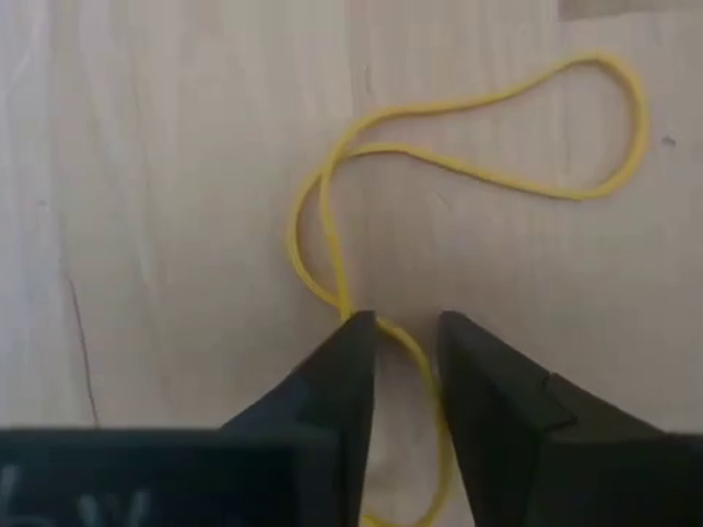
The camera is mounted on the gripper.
Range to the spot at (x=69, y=223), in cm? Leave out the unit.

10.0

Can you tell how far the spot at (x=365, y=125) is from the camera, in cm? Leave out the unit.

9.7

Range to the spot at (x=539, y=491), in cm? Leave out the unit.

6.1

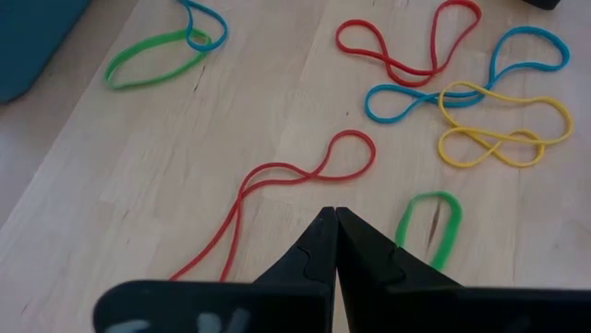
Range to the spot at (x=324, y=126), in cm? Leave out the unit.

18.8

Can you tell how far the spot at (x=284, y=26) is from the camera, in cm? Leave out the unit.

21.8

Range to the spot at (x=300, y=32), in cm? Leave out the unit.

21.5

